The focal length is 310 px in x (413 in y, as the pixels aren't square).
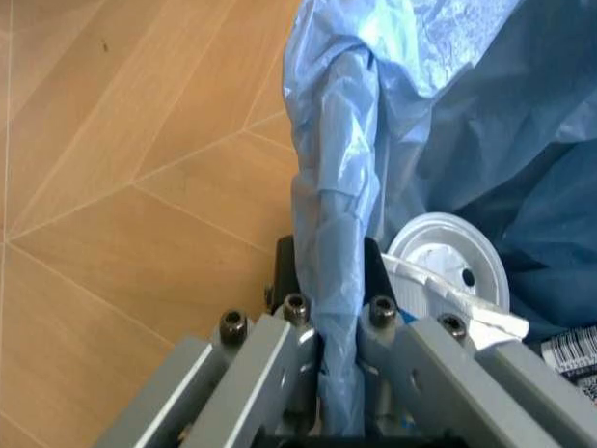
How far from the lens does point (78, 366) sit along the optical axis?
1.353ft

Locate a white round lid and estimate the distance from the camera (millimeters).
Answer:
(450, 266), 237 millimeters

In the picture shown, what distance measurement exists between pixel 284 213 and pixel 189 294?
6.42 inches

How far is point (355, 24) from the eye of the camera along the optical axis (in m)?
0.10

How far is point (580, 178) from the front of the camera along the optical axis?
7.50 inches

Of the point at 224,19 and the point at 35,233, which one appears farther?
the point at 224,19

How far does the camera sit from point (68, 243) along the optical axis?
1.567ft

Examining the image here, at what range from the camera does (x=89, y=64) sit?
0.61 m

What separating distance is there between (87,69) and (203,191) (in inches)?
13.56

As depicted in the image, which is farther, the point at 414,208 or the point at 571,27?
the point at 414,208

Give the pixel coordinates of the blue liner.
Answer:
(338, 284)

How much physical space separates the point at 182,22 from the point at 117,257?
1.294 ft

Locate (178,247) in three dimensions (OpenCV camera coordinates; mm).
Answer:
(-180, 27, 467)

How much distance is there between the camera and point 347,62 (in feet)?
0.32

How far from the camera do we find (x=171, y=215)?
1.595 feet

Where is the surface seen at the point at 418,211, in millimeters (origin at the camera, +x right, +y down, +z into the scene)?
(96, -7, 249)

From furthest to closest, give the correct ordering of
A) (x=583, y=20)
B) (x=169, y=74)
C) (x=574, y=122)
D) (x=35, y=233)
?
1. (x=169, y=74)
2. (x=35, y=233)
3. (x=574, y=122)
4. (x=583, y=20)

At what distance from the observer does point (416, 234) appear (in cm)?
23.6

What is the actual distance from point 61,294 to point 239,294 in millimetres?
266
